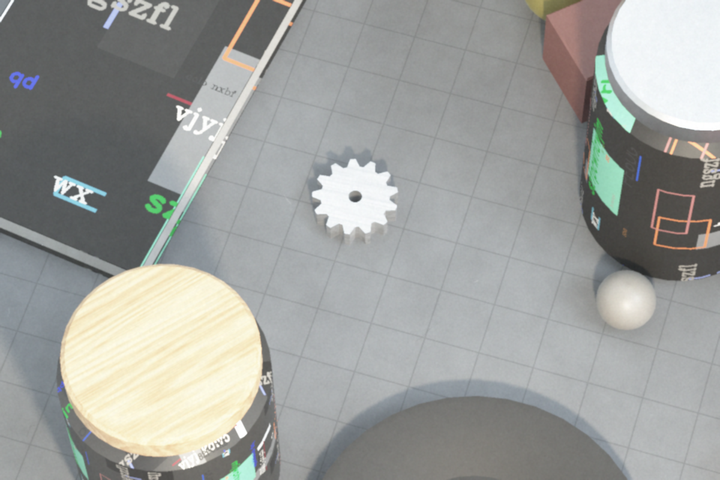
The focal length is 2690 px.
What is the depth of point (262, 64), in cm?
129.6
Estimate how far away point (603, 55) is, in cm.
115.8
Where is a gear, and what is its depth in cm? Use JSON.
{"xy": [350, 213], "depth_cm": 125.0}
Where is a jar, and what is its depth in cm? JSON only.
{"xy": [168, 381], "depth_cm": 108.8}
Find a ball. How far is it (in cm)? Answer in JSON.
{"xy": [625, 300], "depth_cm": 121.0}
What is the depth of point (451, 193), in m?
1.267
